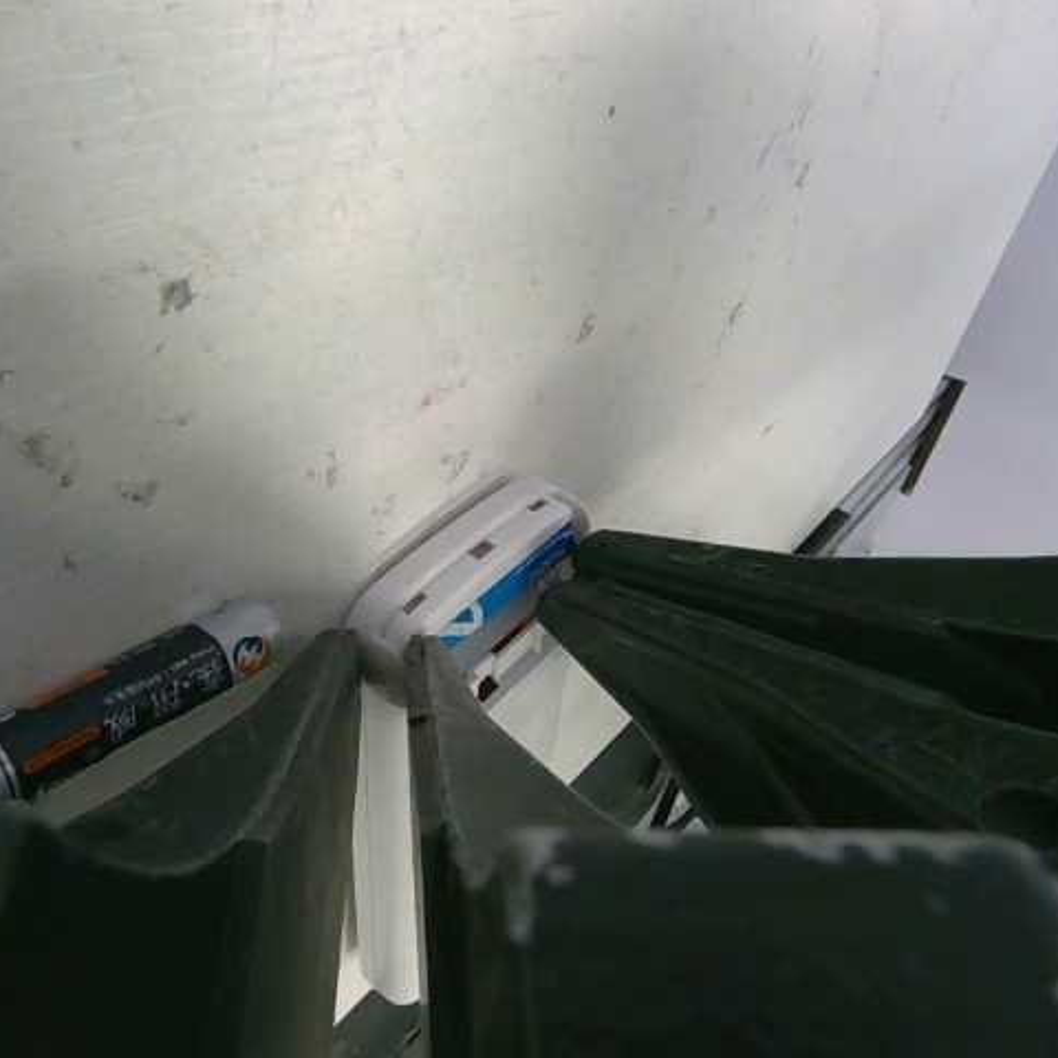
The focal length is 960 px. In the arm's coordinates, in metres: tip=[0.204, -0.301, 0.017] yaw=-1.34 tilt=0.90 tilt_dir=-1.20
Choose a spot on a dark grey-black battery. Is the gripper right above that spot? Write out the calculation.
Dark grey-black battery: pixel (117, 702)
Spot straight below the gripper: (341, 621)
Offset right in the image ≈ -0.042 m
Offset up in the image ≈ 0.026 m (measured in the arm's xy plane; from this camera angle, the point appears below the landing spot)
Image right, in the arm's axes = (cos(yaw), sin(yaw)) = (cos(-1.34), sin(-1.34)) = (0.229, -0.973)
Image up, in the arm's axes = (-sin(yaw), cos(yaw)) = (0.973, 0.229)
Move = offset right × image right + offset up × image up = -0.042 × (0.229, -0.973) + 0.026 × (0.973, 0.229) = (0.016, 0.047) m
Goal = tip + move = (0.204, -0.301) + (0.016, 0.047) = (0.220, -0.254) m
Distance to move = √(0.016² + 0.047²) = 0.050 m
Lined up (within 0.02 m)? 0.050 ≥ 0.02, so no
